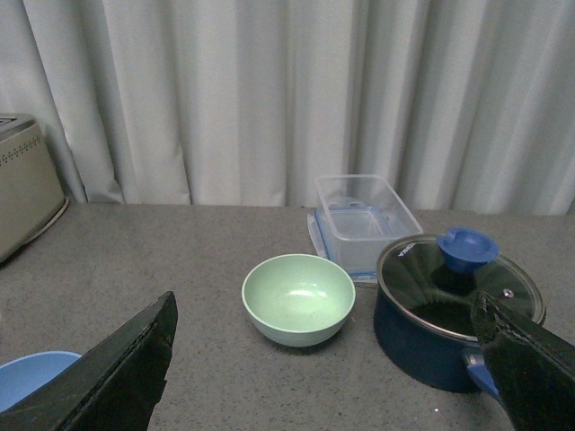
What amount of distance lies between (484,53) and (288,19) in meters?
0.326

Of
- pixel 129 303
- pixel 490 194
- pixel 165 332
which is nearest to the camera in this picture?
pixel 165 332

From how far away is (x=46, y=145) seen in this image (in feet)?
2.141

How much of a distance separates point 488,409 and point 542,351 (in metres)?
0.354

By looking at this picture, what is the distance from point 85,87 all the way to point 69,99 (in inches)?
1.29

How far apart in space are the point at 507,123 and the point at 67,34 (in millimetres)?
748

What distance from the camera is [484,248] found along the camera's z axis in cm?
36.0

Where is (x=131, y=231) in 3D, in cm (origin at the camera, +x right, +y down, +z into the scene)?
(-27.9, 2.0, 63.7)

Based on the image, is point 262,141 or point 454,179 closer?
point 262,141

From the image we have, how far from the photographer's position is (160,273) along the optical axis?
0.536 metres

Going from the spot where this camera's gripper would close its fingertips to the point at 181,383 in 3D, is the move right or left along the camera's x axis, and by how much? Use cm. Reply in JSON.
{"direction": "left", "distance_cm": 12.0}

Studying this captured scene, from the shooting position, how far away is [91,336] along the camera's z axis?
1.424ft

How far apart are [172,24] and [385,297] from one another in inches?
20.66

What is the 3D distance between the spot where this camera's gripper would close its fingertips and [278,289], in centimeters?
37.9

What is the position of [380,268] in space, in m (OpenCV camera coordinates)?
(0.104, 0.055, 0.403)

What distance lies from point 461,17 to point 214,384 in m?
0.631

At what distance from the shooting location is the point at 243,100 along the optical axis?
1.982 ft

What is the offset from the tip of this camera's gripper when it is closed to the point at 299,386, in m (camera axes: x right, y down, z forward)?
(0.004, 0.153, 0.275)

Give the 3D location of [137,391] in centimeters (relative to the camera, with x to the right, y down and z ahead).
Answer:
(-3.3, 3.8, 7.9)

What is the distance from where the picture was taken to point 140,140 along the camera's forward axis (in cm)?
64.1

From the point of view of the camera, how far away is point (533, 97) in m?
0.596

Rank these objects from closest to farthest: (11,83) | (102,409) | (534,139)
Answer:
(102,409)
(11,83)
(534,139)

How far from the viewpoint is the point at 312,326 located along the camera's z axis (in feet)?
1.447

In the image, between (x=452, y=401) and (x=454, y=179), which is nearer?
(x=452, y=401)

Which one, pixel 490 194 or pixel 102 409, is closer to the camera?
pixel 102 409

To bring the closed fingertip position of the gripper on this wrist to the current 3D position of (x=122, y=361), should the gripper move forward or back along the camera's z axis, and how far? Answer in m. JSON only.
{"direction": "back", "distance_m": 0.027}

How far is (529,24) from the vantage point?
0.563m
